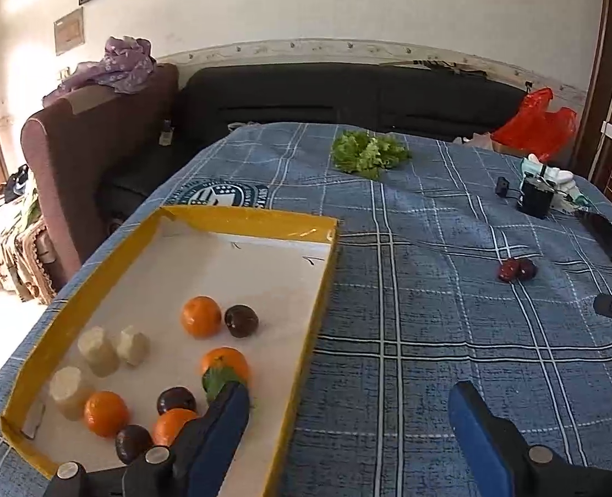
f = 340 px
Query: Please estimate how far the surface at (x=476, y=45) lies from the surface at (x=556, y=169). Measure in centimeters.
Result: roughly 138.3 centimeters
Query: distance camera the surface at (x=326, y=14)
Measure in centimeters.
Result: roughly 144.2 centimeters
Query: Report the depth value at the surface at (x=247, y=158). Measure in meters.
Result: roughly 0.612 meters
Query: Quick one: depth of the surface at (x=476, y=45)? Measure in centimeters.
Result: roughly 136.9 centimeters
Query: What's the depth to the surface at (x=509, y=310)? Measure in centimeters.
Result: roughly 29.8 centimeters
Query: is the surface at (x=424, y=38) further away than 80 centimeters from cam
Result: yes
